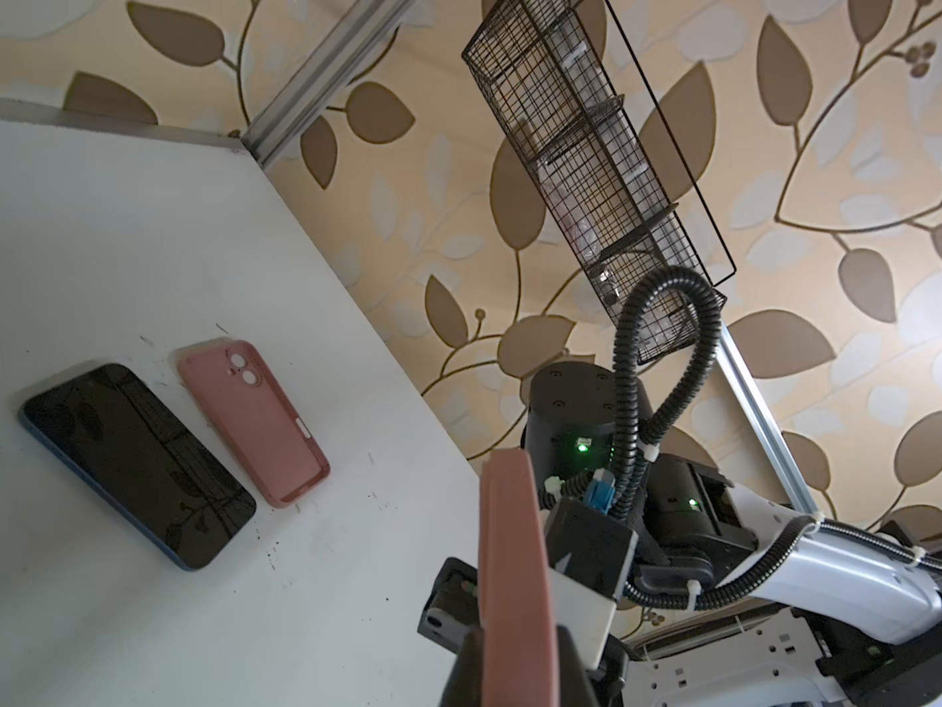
Q1. What depth would a depth sensor at the camera report for the pink phone case near [235, 388]?
A1. around 16.1 inches

Q2. Could you tell me whether the pink phone case near [235, 388] would fit into a gap 2 inches wide?
A2. no

Q3. how far is it the pink phone case near [235, 388] to the dark phone near [98, 419]
A3. around 4.3 inches

Q4. What depth does the camera see the dark phone at?
A4. around 12.0 inches

